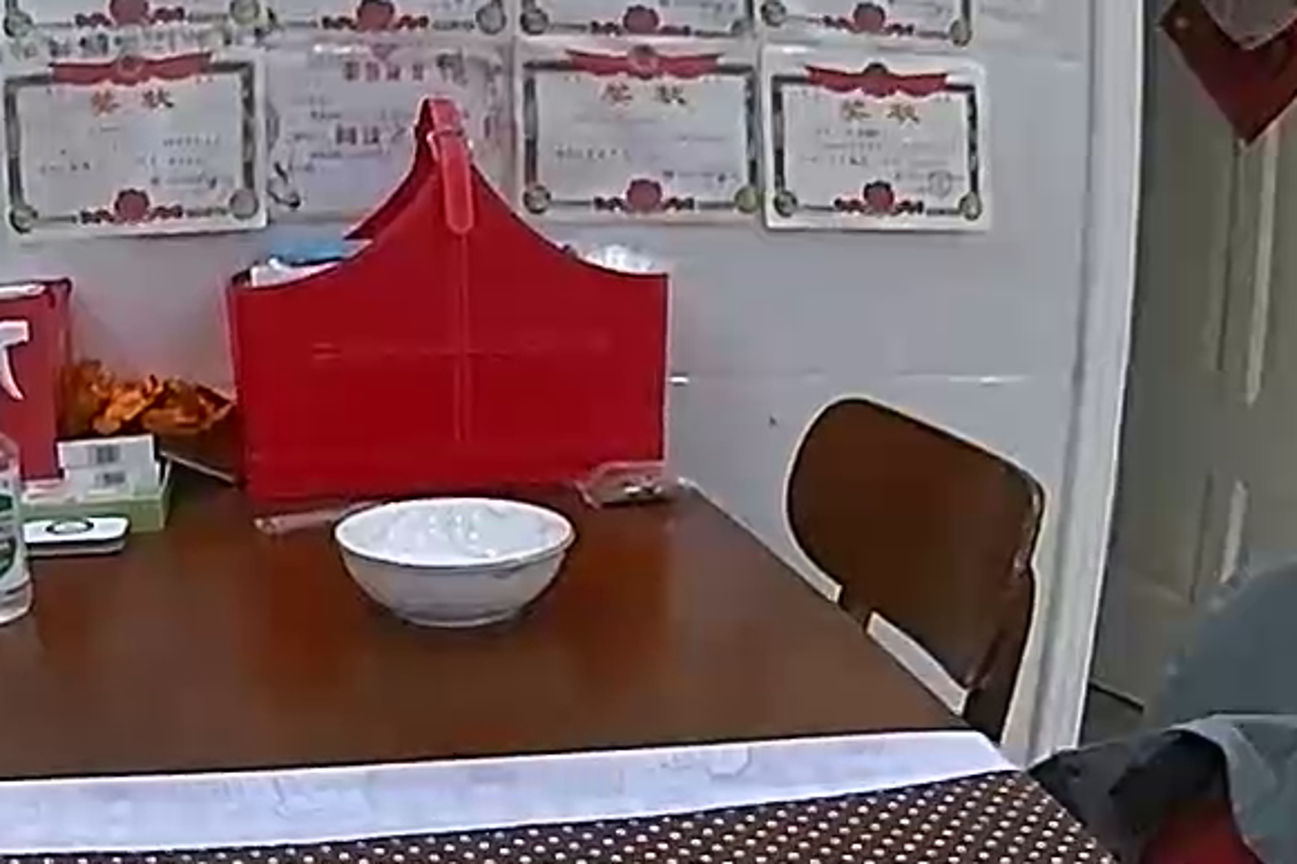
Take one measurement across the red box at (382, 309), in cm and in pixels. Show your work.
Actual size ≈ 41.4 cm
Opposite edges: (224, 318), (670, 293)
Size in pixels = √((670 − 224)² + (318 − 293)²) = 447 px
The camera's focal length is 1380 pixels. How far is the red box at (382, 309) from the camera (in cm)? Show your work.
Distance = focal length × actual size ÷ size in pixels = 1380 × 41.4 ÷ 447 = 127.8 cm
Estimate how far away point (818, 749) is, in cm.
74.4
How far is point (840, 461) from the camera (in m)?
1.315
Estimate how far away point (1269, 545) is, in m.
2.185
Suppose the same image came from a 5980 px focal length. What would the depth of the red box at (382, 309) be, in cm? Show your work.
Distance = focal length × actual size ÷ size in pixels = 5980 × 41.4 ÷ 447 = 553.9 cm
